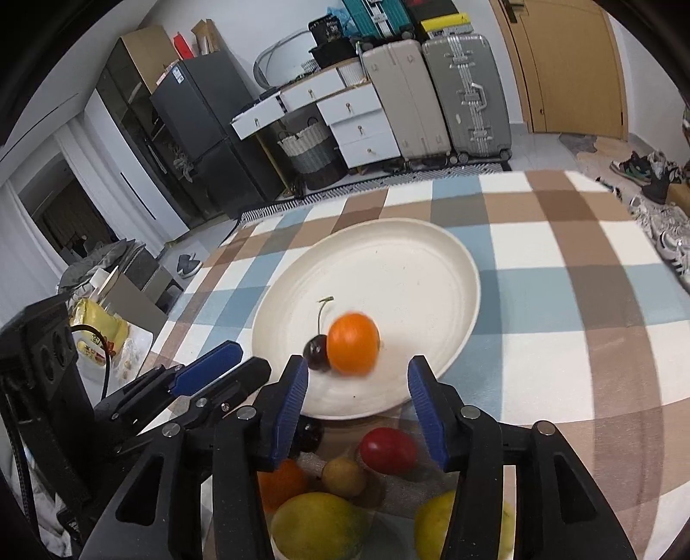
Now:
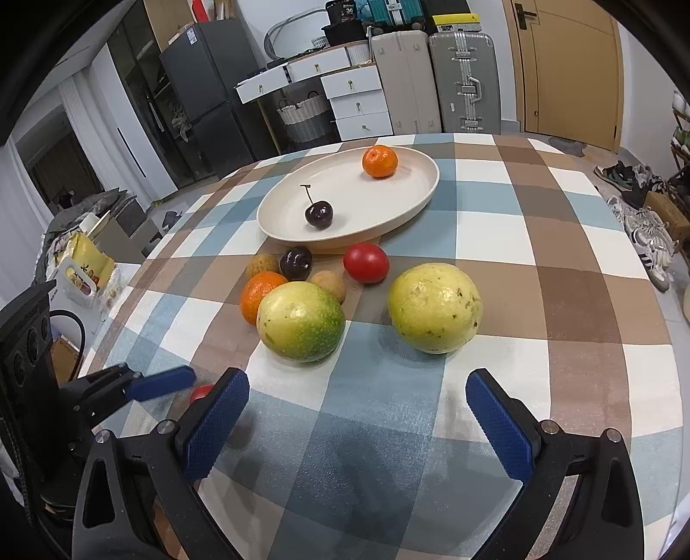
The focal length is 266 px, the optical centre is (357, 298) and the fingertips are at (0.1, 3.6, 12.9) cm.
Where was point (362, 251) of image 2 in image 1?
[380, 443]
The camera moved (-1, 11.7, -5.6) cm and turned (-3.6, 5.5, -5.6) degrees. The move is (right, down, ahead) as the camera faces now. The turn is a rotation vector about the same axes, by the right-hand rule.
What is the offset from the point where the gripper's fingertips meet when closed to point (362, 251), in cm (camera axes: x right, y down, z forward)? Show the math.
Same point in image 1: (380, 443)
Lens distortion: too large to triangulate
Depth ≈ 20.1 cm
Right of the camera = (x − centre x) × depth ÷ focal length = (362 − 357) × 20.1 ÷ 266 = 0.4 cm
Down from the camera = (y − centre y) × depth ÷ focal length = (251 − 298) × 20.1 ÷ 266 = -3.6 cm
Offset = (right, down, depth) − fingertips = (0.4, -3.6, 20.1) − (0.1, 3.6, 12.9) = (0.3, -7.2, 7.2) cm
Between the fingers? no
